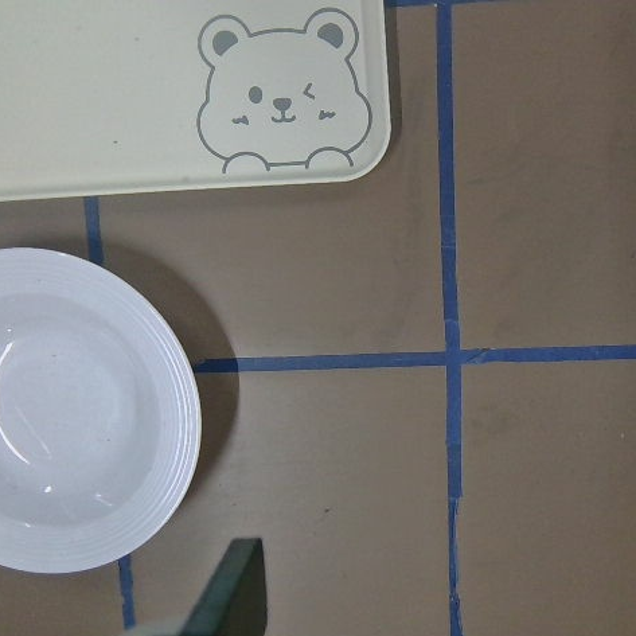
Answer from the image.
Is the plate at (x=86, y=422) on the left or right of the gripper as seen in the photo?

I'm going with left.

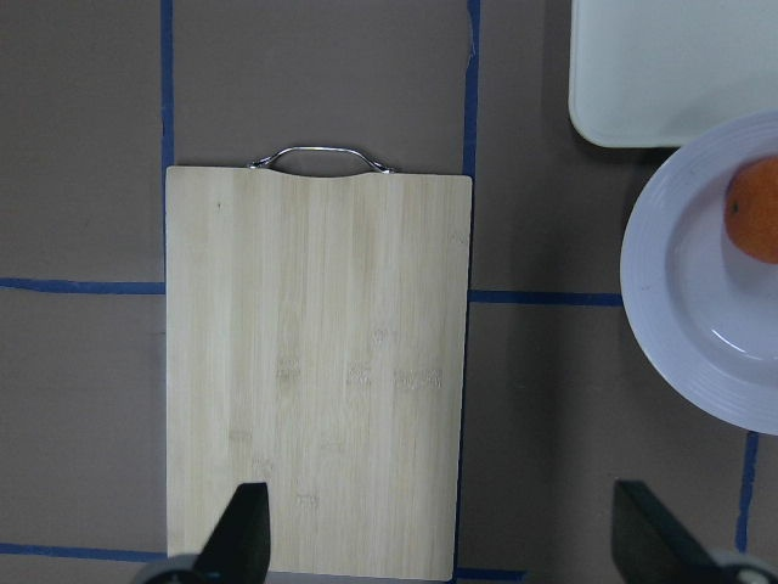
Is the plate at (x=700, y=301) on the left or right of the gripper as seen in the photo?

I'm going with right.

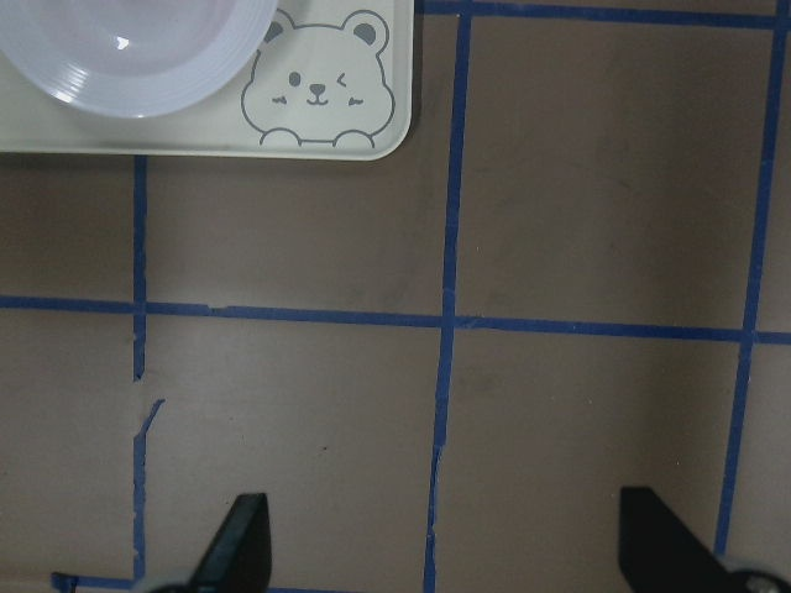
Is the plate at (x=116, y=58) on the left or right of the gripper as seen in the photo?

I'm going with left.

